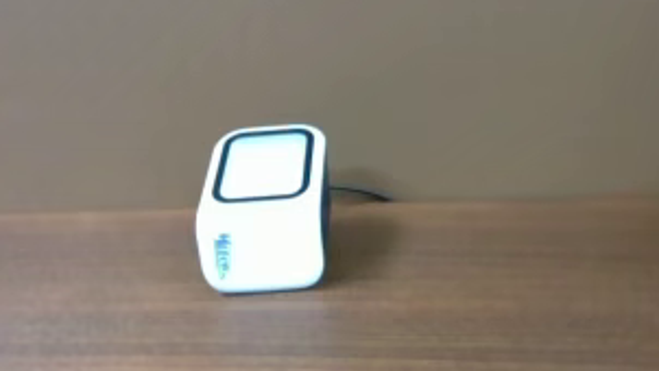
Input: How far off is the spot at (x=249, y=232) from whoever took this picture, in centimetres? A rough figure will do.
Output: 51 cm.
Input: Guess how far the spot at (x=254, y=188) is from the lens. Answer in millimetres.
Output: 530 mm.
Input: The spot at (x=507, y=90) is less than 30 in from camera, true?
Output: Yes.
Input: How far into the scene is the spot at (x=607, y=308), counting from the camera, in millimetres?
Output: 441 mm.
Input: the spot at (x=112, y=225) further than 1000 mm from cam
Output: No.
